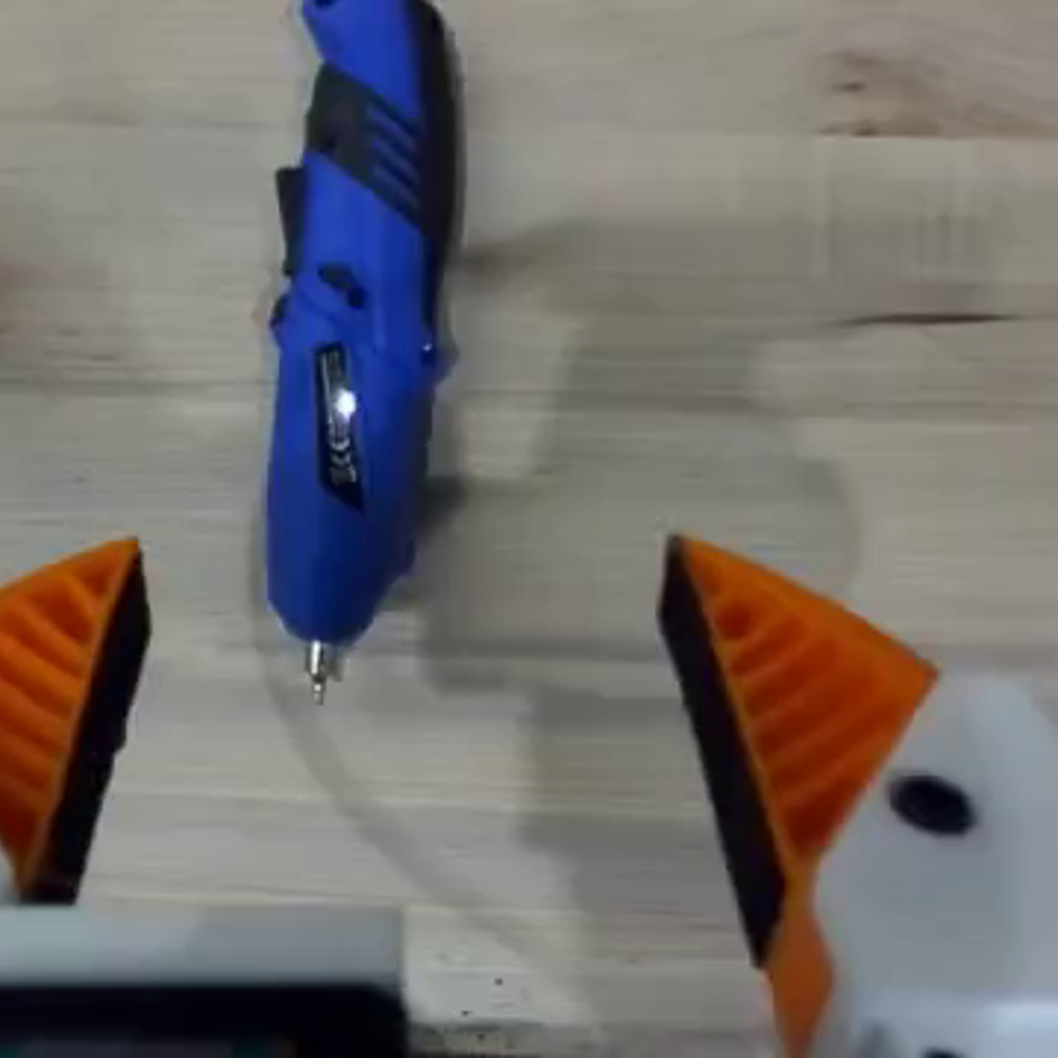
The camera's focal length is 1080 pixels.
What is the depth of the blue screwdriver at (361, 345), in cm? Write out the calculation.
Physical span ≈ 5.3 cm
Edges: (273, 342), (443, 349)
Apparent span = sqrt((443 - 273)^2 + (349 - 342)^2) = 170 px
Depth = focal length * physical span / apparent span = 1080 * 5.3 / 170 = 33.7 cm
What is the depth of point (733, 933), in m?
0.394
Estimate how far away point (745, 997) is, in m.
0.397
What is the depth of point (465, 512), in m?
0.375
